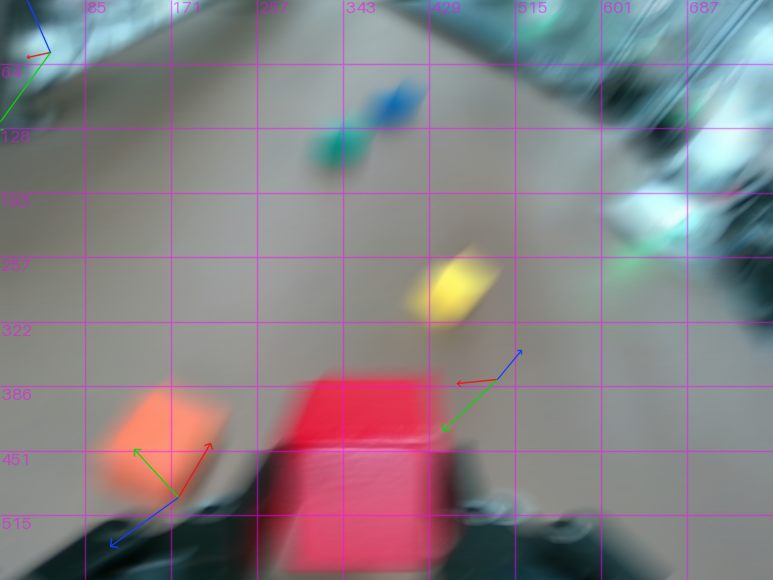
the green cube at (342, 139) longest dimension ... 73 mm.
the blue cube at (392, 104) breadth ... 54 mm.
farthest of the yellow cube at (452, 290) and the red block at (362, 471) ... The yellow cube.
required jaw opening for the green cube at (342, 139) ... 49 mm.
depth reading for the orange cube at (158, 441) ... 294 mm.
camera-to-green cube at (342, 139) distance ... 658 mm.
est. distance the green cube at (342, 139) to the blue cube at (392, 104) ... 227 mm.
